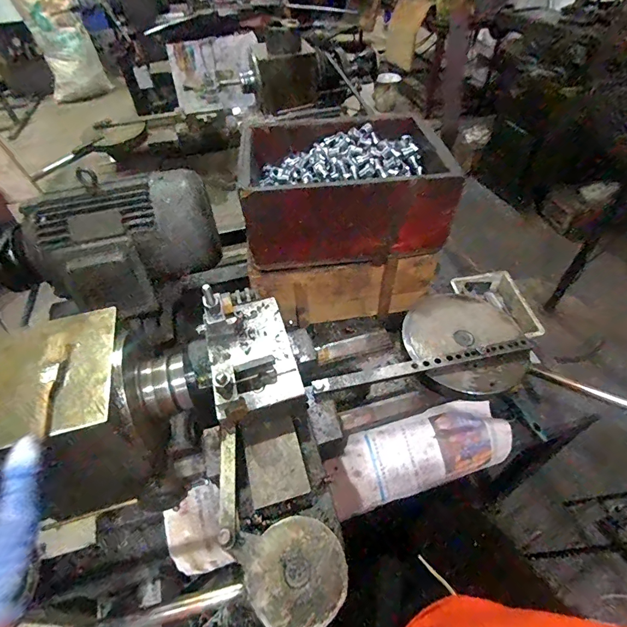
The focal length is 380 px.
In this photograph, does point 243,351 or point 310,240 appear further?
point 310,240

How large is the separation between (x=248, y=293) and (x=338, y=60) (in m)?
0.964

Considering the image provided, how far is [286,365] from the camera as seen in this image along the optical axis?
1.669ft

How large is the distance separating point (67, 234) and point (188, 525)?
1.648 feet

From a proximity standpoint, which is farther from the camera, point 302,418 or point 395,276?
point 395,276

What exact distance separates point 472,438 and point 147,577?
0.541m

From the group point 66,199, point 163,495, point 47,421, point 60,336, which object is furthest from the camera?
point 66,199

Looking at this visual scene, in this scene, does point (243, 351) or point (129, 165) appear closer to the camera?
point (243, 351)

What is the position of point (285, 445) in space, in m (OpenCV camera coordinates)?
(-0.036, 0.167, 0.475)

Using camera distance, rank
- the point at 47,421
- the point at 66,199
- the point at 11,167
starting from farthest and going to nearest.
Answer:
the point at 11,167, the point at 66,199, the point at 47,421

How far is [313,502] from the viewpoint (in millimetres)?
448

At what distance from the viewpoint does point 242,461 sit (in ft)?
1.536

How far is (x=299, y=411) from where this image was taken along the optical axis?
1.685 feet

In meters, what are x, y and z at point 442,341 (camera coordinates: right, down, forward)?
(0.201, 0.043, 0.587)

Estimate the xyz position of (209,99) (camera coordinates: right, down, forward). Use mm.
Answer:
(-315, -648, 1138)

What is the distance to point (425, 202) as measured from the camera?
59.6cm

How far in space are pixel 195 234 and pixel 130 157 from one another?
0.788 m

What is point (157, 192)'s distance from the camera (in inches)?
25.30

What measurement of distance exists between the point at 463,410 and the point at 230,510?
0.405 m

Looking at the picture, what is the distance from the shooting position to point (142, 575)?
56.7 centimetres

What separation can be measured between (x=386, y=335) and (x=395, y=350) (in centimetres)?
2.8

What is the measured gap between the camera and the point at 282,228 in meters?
0.617

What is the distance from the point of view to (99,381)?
39.1cm
